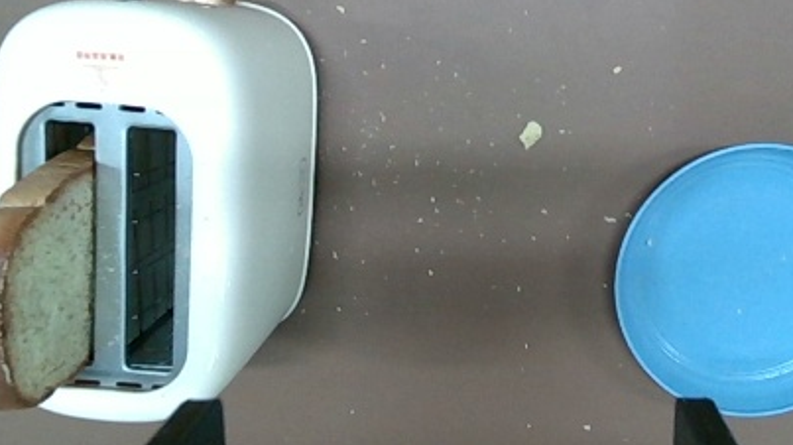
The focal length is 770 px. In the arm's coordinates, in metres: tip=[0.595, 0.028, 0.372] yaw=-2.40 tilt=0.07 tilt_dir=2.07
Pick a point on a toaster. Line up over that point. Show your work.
Toaster: at (189, 89)
Spot straight below the gripper: (495, 130)
Error right in the picture ≈ -0.146 m
Error up in the picture ≈ 0.048 m
Picture right, in the arm's axes = (cos(yaw), sin(yaw)) = (cos(-2.40), sin(-2.40)) = (-0.737, -0.675)
Picture up, in the arm's axes = (-sin(yaw), cos(yaw)) = (0.675, -0.737)
Move = error right × picture right + error up × picture up = -0.146 × (-0.737, -0.675) + 0.048 × (0.675, -0.737) = (0.140, 0.063) m
New position = tip + move = (0.595, 0.028) + (0.140, 0.063) = (0.735, 0.091) m
Length of the move = √(0.140² + 0.063²) = 0.154 m
Lined up before the move (within 0.02 m)? 0.154 ≥ 0.02, so no
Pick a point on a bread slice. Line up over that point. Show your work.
Bread slice: at (28, 256)
Spot straight below the gripper: (495, 130)
Error right in the picture ≈ -0.200 m
Error up in the picture ≈ -0.019 m
Picture right, in the arm's axes = (cos(yaw), sin(yaw)) = (cos(-2.40), sin(-2.40)) = (-0.737, -0.675)
Picture up, in the arm's axes = (-sin(yaw), cos(yaw)) = (0.675, -0.737)
Move = error right × picture right + error up × picture up = -0.200 × (-0.737, -0.675) + (-0.019) × (0.675, -0.737) = (0.135, 0.149) m
New position = tip + move = (0.595, 0.028) + (0.135, 0.149) = (0.730, 0.177) m
Length of the move = √(0.135² + 0.149²) = 0.201 m
Lined up before the move (within 0.02 m)? 0.201 ≥ 0.02, so no
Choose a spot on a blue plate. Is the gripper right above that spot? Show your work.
Blue plate: at (758, 256)
Spot straight below the gripper: (495, 130)
Error right in the picture ≈ 0.186 m
Error up in the picture ≈ -0.093 m
Picture right, in the arm's axes = (cos(yaw), sin(yaw)) = (cos(-2.40), sin(-2.40)) = (-0.737, -0.675)
Picture up, in the arm's axes = (-sin(yaw), cos(yaw)) = (0.675, -0.737)
Move = error right × picture right + error up × picture up = 0.186 × (-0.737, -0.675) + (-0.093) × (0.675, -0.737) = (-0.200, -0.057) m
New position = tip + move = (0.595, 0.028) + (-0.200, -0.057) = (0.395, -0.029) m
Length of the move = √((-0.200)² + (-0.057)²) = 0.208 m
Lined up (within 0.02 m)? 0.208 ≥ 0.02, so no
